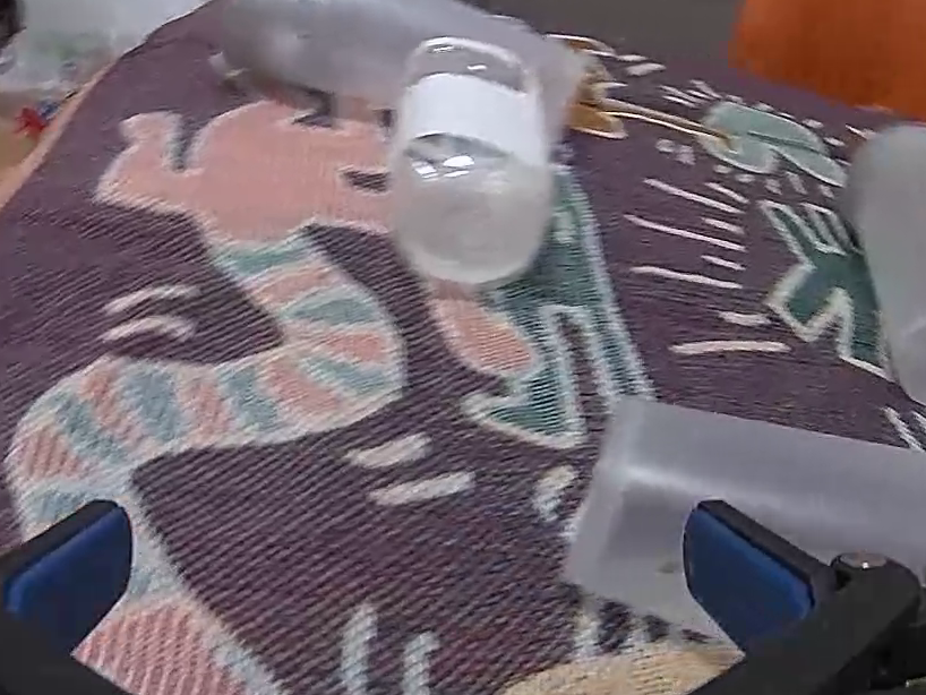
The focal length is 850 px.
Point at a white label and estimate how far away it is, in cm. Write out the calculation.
Location: (461, 105)
Opposite edges: (398, 108), (544, 125)
Apparent size = √((544 − 398)² + (125 − 108)²) = 147 px
Physical size ≈ 5.9 cm
Depth = focal length × physical size / apparent size = 850 × 5.9 / 147 = 34.1 cm
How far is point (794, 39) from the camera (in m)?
0.809
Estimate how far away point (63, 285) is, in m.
0.293
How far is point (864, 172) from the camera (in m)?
0.412
